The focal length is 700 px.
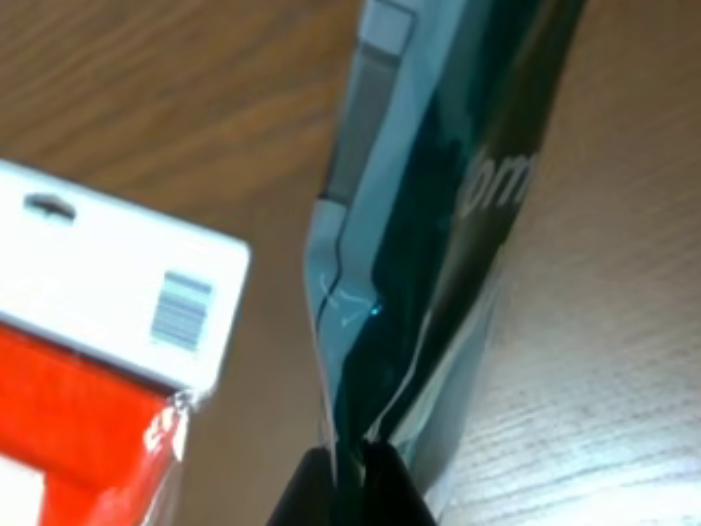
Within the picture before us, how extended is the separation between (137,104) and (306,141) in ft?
0.254

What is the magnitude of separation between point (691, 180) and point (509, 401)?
0.103 metres

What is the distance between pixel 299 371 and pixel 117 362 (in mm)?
81

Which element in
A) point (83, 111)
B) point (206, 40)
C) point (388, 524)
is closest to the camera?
point (388, 524)

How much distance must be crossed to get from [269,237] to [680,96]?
160mm

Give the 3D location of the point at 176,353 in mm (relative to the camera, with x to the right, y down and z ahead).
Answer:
(-74, 39, 300)

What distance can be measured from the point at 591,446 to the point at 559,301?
2.23 inches

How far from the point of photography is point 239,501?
1.024 feet

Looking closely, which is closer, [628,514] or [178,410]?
[628,514]

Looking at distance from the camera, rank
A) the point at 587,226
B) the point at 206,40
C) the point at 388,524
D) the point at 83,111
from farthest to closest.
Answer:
the point at 83,111
the point at 206,40
the point at 587,226
the point at 388,524

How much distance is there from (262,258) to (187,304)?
39 mm

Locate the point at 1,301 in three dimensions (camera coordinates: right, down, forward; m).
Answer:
(-0.160, 0.018, 0.318)

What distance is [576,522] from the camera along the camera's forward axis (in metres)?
0.271

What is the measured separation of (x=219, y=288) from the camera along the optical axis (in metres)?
0.294

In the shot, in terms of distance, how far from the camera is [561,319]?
260 millimetres

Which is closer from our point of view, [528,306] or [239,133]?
[528,306]

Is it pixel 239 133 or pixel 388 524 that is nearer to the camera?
pixel 388 524

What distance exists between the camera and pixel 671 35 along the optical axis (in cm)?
23.4

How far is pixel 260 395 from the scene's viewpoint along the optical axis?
300 millimetres

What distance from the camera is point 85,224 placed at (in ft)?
1.006

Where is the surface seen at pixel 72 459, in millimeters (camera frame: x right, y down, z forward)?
(-124, 88, 312)

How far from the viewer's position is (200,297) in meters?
0.296

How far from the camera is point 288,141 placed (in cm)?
27.8
